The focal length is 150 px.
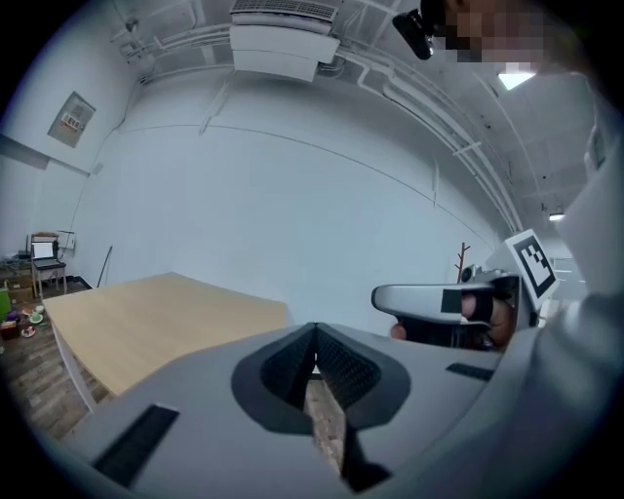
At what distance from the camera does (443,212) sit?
147.8 cm

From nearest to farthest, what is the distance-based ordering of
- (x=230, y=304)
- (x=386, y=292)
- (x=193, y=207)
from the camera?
(x=386, y=292), (x=230, y=304), (x=193, y=207)

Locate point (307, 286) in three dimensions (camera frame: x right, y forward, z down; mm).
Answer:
(-42, 1173, 297)

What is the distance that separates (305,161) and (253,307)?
1218mm

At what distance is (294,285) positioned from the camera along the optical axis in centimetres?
115.3

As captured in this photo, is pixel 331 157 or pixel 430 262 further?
pixel 430 262

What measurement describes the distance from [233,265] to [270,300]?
39.9cm

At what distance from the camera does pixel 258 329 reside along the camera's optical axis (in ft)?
2.151

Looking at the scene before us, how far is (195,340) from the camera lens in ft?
1.349

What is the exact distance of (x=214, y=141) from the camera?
1000 mm

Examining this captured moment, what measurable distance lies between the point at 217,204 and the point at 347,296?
133.3 centimetres

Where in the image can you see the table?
[147, 321]

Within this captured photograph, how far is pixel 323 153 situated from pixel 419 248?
1378 mm

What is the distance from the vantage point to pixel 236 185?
105.5 centimetres

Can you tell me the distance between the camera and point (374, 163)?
1280 mm

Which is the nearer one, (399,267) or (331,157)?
(331,157)

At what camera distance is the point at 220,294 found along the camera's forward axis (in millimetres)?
913

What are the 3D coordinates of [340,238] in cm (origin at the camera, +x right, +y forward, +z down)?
(23.5, 122.0, -9.6)
